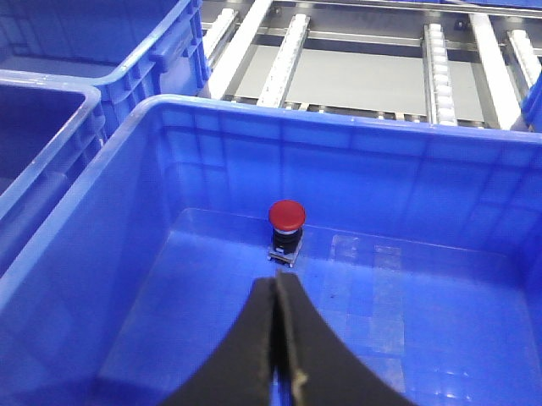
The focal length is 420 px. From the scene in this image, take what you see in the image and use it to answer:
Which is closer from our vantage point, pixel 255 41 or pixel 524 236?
pixel 524 236

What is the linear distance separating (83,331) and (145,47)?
33.4 cm

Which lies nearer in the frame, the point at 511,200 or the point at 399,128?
the point at 399,128

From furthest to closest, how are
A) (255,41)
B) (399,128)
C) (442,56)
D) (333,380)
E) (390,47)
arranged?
1. (390,47)
2. (255,41)
3. (442,56)
4. (399,128)
5. (333,380)

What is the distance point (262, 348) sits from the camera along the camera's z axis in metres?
0.078

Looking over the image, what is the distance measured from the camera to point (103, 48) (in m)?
0.779

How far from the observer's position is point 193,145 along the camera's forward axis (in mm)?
457

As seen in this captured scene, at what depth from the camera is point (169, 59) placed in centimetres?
56.5

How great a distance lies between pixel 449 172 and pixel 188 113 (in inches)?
10.49

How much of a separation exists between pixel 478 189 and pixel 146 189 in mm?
334

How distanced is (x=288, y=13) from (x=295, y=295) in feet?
3.341

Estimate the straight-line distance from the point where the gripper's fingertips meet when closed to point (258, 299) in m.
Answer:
0.021

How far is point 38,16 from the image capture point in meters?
0.762

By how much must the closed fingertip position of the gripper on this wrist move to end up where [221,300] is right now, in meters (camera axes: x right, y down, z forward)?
(-0.053, 0.083, 0.330)

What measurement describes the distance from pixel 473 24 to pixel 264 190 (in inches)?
28.12

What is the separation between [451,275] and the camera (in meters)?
0.459

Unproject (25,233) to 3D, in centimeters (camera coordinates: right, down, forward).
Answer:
(-19.4, 3.3, 33.7)

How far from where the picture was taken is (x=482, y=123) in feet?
2.360

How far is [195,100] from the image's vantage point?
42.6 centimetres

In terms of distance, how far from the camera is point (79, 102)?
0.448m

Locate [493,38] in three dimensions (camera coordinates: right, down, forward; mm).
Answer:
(465, -321, 870)

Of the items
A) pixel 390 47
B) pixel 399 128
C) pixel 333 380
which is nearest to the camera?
pixel 333 380

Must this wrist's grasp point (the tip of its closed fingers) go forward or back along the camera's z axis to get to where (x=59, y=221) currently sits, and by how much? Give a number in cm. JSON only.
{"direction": "forward", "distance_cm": 19.7}

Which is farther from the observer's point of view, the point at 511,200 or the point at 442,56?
the point at 442,56

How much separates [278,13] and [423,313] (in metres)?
0.819

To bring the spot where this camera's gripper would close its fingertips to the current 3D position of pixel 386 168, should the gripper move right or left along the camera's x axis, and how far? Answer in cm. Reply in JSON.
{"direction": "right", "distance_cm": 11.6}

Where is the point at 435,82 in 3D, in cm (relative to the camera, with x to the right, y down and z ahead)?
(30.8, -20.4, 77.3)
